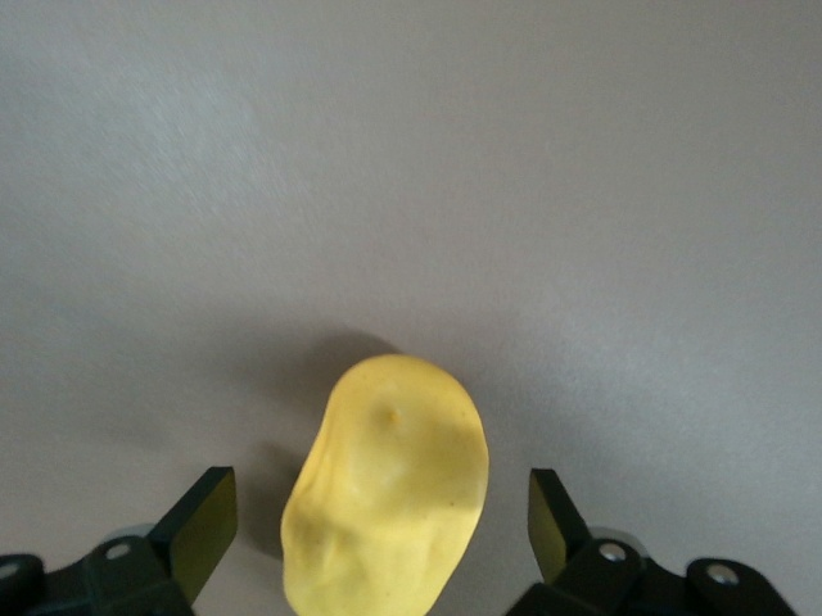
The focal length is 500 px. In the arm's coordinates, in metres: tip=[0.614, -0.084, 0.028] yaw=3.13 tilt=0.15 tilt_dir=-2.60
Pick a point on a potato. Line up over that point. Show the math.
Potato: pixel (385, 496)
Spot straight below the gripper: (383, 501)
Offset right in the picture ≈ 0.000 m
Offset up in the picture ≈ 0.011 m
Picture right, in the arm's axes = (cos(yaw), sin(yaw)) = (cos(3.13), sin(3.13)) = (-1.000, 0.012)
Picture up, in the arm's axes = (-sin(yaw), cos(yaw)) = (-0.012, -1.000)
Move = offset right × picture right + offset up × picture up = 0.000 × (-1.000, 0.012) + 0.011 × (-0.012, -1.000) = (0.000, -0.011) m
Goal = tip + move = (0.614, -0.084) + (0.000, -0.011) = (0.614, -0.095) m
Length of the move = √(0.000² + (-0.011)²) = 0.011 m
Lined up before the move (within 0.02 m)? 0.011 < 0.02, so yes
